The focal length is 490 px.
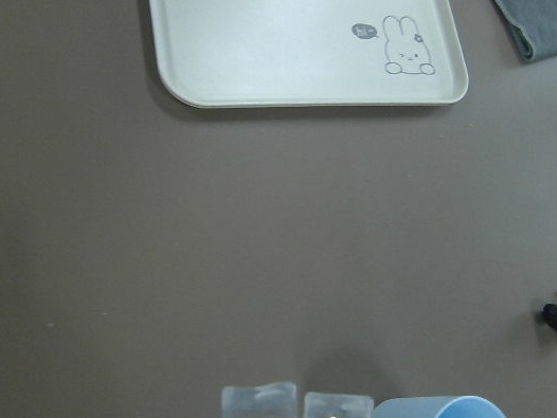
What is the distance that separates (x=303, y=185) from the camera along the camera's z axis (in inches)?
15.90

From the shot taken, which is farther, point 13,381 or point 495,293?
point 495,293

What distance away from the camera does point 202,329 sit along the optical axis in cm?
34.4

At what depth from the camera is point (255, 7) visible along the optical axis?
426 mm

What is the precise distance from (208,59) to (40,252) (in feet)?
0.638

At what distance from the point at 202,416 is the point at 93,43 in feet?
0.913

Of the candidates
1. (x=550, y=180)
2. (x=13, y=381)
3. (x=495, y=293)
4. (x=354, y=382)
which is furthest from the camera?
(x=550, y=180)

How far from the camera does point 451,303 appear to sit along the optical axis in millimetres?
435

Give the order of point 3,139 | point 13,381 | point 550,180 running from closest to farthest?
point 13,381
point 3,139
point 550,180

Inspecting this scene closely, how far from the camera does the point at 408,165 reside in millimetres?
452

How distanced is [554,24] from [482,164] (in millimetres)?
223

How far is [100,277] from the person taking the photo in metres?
0.326

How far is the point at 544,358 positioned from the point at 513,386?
0.049m

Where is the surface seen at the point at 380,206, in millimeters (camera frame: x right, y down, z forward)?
(88, -2, 429)

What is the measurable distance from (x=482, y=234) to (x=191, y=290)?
0.282 meters

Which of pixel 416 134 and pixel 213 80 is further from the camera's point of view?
pixel 416 134

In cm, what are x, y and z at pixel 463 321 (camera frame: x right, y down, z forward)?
(16.1, 9.8, 43.5)

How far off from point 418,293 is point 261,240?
0.148m

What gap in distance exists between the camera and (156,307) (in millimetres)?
336

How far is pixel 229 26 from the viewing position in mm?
411

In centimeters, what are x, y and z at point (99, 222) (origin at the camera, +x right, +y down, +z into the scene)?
(-12.3, 0.9, 33.4)

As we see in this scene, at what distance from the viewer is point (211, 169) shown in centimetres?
37.5

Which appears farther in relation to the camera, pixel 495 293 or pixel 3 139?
pixel 495 293
